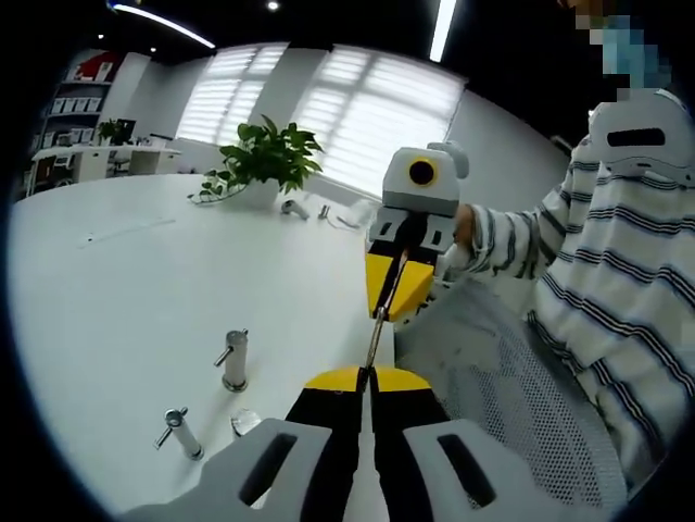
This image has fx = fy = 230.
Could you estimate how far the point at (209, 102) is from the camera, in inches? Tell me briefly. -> The point at (209, 102) has a depth from the camera of 90.8 inches.
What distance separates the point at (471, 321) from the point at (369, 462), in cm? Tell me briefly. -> Straight-line distance, the point at (471, 321) to the point at (369, 462): 22.9 centimeters.
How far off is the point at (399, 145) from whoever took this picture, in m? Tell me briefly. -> The range from the camera to the point at (399, 145) is 2.238 meters.
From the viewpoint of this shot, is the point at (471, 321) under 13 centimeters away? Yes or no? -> No
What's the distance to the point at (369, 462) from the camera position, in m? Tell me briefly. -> From the lens, the point at (369, 462) is about 0.156 meters away.
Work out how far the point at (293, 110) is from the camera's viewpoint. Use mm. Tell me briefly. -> The point at (293, 110) sits 2228 millimeters from the camera.
